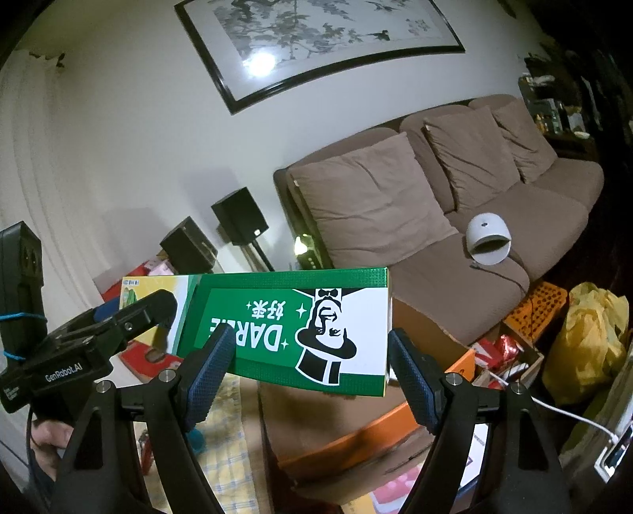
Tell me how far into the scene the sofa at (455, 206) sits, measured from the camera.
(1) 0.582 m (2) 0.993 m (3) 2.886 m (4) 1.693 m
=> 2
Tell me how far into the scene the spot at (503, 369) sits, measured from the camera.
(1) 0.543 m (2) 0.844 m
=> 1
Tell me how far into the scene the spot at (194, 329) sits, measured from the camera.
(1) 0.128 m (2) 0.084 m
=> 1
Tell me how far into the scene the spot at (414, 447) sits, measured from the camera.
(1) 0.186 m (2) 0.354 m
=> 1
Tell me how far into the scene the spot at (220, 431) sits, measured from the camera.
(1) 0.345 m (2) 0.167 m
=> 1
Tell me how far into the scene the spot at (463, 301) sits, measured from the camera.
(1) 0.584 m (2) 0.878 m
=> 1
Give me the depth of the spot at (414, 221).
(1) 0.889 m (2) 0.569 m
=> 1
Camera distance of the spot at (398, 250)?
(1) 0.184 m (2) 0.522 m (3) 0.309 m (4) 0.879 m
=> 4
